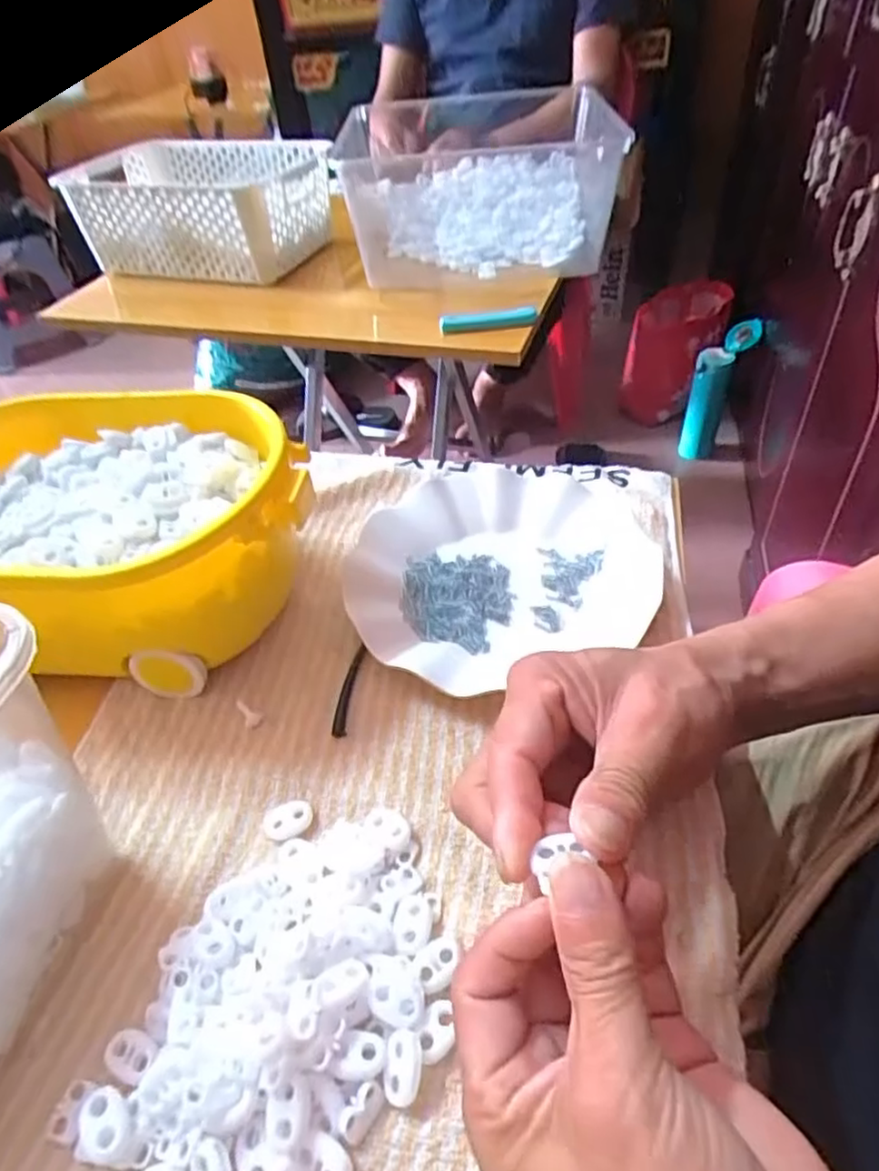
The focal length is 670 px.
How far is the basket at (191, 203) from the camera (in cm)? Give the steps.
Endpoints: (53, 185), (330, 188)
Actual size ≈ 36.0 cm
Size in pixels = √((330 − 53)² + (188 − 185)²) = 277 px
Distance = focal length × actual size ÷ size in pixels = 670 × 36.0 ÷ 277 = 87.1 cm
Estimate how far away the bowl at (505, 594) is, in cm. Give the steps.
Endpoints: (342, 580), (665, 580)
Actual size ≈ 20.3 cm
Size in pixels = 665 − 342 = 323 px
Distance = focal length × actual size ÷ size in pixels = 670 × 20.3 ÷ 323 = 42.1 cm
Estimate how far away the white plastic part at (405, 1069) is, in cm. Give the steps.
Endpoints: (407, 1029), (398, 1108)
Actual size ≈ 2.9 cm
Size in pixels = √((407 − 398)² + (1108 − 1029)²) = 80 px
Distance = focal length × actual size ÷ size in pixels = 670 × 2.9 ÷ 80 = 24.3 cm
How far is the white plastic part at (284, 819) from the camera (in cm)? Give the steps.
Endpoints: (262, 822), (313, 822)
Actual size ≈ 2.4 cm
Size in pixels = 313 − 262 = 51 px
Distance = focal length × actual size ÷ size in pixels = 670 × 2.4 ÷ 51 = 31.5 cm
